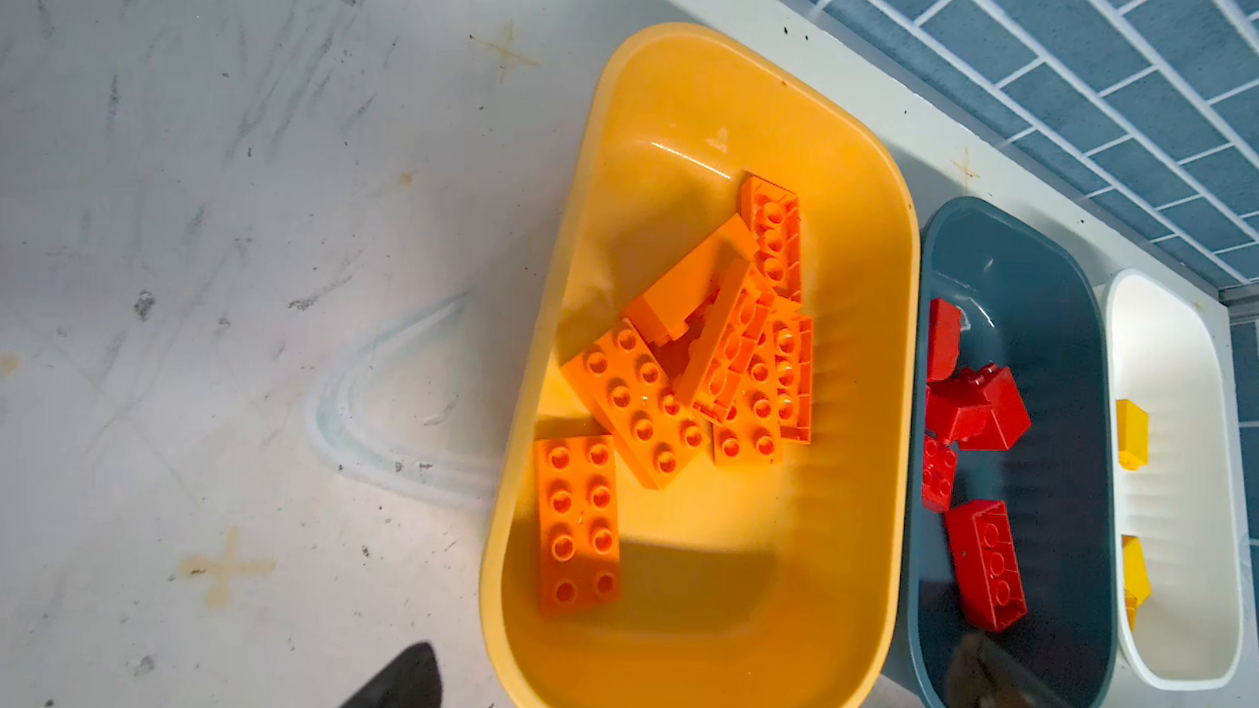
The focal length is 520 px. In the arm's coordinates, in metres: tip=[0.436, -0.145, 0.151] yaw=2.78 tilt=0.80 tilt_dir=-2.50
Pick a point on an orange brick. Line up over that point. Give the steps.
Orange brick: at (659, 312)
Going straight down, the gripper lands at: (526, 550)
Error right in the image ≈ 0.042 m
Error up in the image ≈ 0.090 m
Image right, in the arm's axes = (cos(yaw), sin(yaw)) = (cos(2.78), sin(2.78)) = (-0.935, 0.354)
Image up, in the arm's axes = (-sin(yaw), cos(yaw)) = (-0.354, -0.935)
Move = error right * image right + error up * image up = 0.042 * (-0.935, 0.354) + 0.090 * (-0.354, -0.935) = (-0.071, -0.069) m
Goal = tip + move = (0.436, -0.145) + (-0.071, -0.069) = (0.365, -0.214) m
Length of the move = sqrt((-0.071)^2 + (-0.069)^2) = 0.099 m
Lined up to begin with (within 0.02 m)? 0.099 >= 0.02, so no
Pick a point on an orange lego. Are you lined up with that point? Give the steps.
Orange lego: at (575, 503)
Going straight down, the gripper lands at: (526, 550)
Error right in the image ≈ 0.016 m
Error up in the image ≈ 0.017 m
Image right, in the arm's axes = (cos(yaw), sin(yaw)) = (cos(2.78), sin(2.78)) = (-0.935, 0.354)
Image up, in the arm's axes = (-sin(yaw), cos(yaw)) = (-0.354, -0.935)
Move = error right * image right + error up * image up = 0.016 * (-0.935, 0.354) + 0.017 * (-0.354, -0.935) = (-0.021, -0.010) m
Goal = tip + move = (0.436, -0.145) + (-0.021, -0.010) = (0.415, -0.155) m
Length of the move = sqrt((-0.021)^2 + (-0.010)^2) = 0.023 m
Lined up (within 0.02 m)? 0.023 >= 0.02, so no
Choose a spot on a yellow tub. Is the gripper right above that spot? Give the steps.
Yellow tub: at (741, 642)
Going straight down, the gripper lands at: (526, 550)
Error right in the image ≈ 0.097 m
Error up in the image ≈ -0.045 m
Image right, in the arm's axes = (cos(yaw), sin(yaw)) = (cos(2.78), sin(2.78)) = (-0.935, 0.354)
Image up, in the arm's axes = (-sin(yaw), cos(yaw)) = (-0.354, -0.935)
Move = error right * image right + error up * image up = 0.097 * (-0.935, 0.354) + (-0.045) * (-0.354, -0.935) = (-0.075, 0.076) m
Goal = tip + move = (0.436, -0.145) + (-0.075, 0.076) = (0.361, -0.069) m
Length of the move = sqrt((-0.075)^2 + 0.076^2) = 0.107 m
Lined up (within 0.02 m)? 0.107 >= 0.02, so no
